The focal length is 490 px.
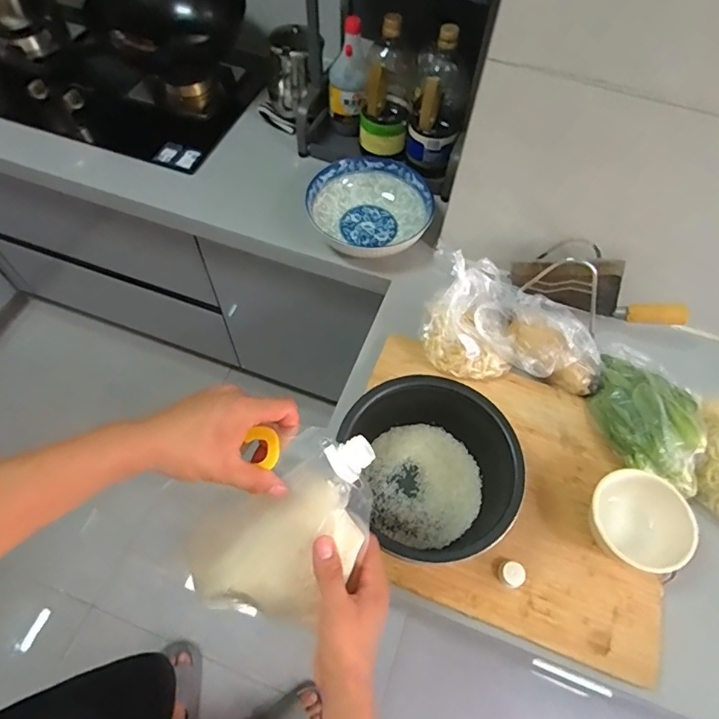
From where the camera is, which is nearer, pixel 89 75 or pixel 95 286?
pixel 89 75

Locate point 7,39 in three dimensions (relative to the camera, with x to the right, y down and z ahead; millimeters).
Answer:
(-851, -775, 1188)

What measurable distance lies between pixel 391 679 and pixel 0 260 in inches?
64.60

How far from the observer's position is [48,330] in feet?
5.458

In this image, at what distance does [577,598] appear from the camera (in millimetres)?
628

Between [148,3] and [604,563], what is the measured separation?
138.7cm

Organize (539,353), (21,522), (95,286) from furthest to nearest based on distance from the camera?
(95,286) → (539,353) → (21,522)

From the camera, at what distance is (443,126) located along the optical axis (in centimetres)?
96.6

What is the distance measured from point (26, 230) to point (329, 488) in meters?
1.487

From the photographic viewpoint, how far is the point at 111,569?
136.3 centimetres

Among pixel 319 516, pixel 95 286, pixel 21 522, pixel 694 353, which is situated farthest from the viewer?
pixel 95 286

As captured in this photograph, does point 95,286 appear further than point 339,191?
Yes

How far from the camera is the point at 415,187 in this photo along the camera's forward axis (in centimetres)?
94.6

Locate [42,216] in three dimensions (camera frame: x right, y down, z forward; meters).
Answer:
(-0.940, -0.422, 1.455)

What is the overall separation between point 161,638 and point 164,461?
1.180 m

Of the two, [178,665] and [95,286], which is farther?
[95,286]

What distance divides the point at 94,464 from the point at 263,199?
3.170 ft

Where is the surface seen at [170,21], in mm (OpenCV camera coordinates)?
(-427, -764, 1112)

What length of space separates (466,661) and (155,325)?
4.818 ft

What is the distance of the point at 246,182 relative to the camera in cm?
120.7

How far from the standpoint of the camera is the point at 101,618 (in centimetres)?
131.7

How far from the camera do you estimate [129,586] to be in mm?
1352

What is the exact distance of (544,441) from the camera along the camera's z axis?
2.398 ft
